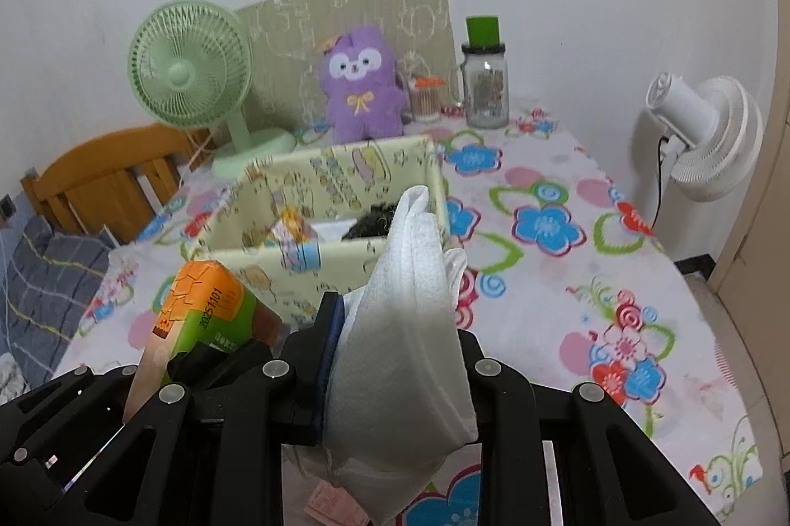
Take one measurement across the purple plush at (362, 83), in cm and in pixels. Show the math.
True size: about 12.7 cm
Opposite edges: (323, 91), (396, 78)
Apparent size = sqrt((396 - 323)^2 + (91 - 78)^2) = 74 px
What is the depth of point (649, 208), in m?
0.622
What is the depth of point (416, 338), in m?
0.063
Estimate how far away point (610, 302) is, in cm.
24.1
